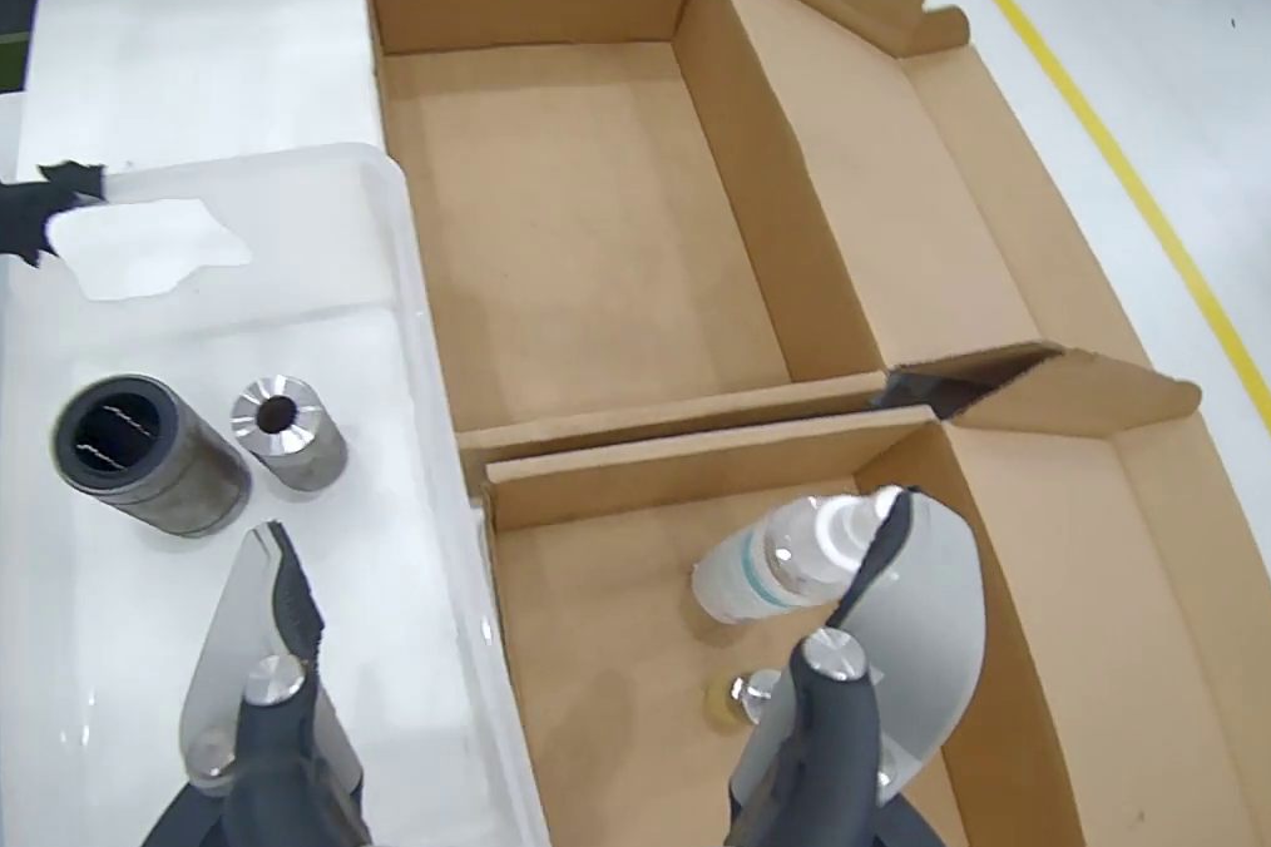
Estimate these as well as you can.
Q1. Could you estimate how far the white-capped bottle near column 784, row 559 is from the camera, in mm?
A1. approximately 215 mm

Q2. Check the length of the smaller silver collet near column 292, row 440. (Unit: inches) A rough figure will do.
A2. approximately 2 in

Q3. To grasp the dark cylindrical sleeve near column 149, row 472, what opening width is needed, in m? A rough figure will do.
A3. approximately 0.05 m

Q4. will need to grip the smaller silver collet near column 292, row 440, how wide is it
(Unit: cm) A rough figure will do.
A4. approximately 4 cm

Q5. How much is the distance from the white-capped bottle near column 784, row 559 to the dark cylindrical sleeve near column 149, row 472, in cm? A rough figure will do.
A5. approximately 24 cm

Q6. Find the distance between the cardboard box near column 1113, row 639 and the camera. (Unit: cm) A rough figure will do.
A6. approximately 28 cm

